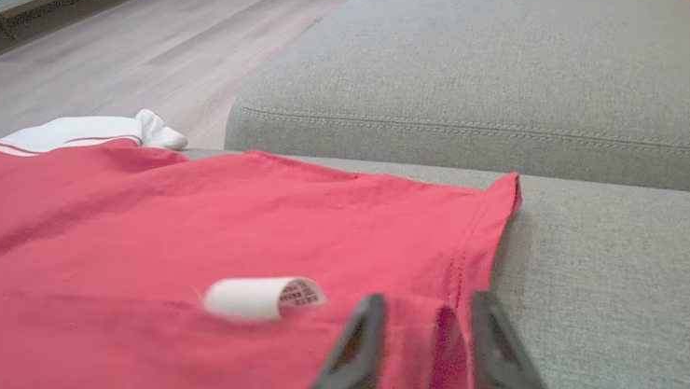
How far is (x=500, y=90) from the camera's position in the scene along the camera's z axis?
1.405ft

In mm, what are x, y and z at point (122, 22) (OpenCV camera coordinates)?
(-952, -732, 2295)

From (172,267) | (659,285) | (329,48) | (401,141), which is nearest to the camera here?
(659,285)

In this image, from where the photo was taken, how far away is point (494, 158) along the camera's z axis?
0.41 m

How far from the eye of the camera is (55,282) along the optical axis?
22.1 cm

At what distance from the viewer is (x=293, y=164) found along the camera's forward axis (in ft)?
0.96

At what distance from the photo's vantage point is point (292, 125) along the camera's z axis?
484 mm

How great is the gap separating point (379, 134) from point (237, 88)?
1130 mm

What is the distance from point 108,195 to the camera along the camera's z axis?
27.8 centimetres

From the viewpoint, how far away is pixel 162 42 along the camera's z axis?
197.4 centimetres

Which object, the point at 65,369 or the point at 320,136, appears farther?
the point at 320,136

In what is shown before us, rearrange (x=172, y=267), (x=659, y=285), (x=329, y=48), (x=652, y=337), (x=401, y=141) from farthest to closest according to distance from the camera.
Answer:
(x=329, y=48), (x=401, y=141), (x=172, y=267), (x=659, y=285), (x=652, y=337)

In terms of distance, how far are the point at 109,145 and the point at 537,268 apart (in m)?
0.29

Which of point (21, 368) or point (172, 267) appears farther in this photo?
point (172, 267)

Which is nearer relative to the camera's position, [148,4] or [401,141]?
[401,141]

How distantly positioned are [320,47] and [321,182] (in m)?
0.33

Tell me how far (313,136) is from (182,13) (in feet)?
6.86

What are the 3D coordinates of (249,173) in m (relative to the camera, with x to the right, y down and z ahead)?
(-0.056, -0.012, 0.293)

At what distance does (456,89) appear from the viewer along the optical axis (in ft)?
1.45

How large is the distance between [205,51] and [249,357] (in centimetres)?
180.3

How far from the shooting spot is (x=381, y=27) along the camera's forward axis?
571mm

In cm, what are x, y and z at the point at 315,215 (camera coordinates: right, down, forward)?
(-1.5, 1.1, 24.8)

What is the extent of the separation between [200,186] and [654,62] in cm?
43.7
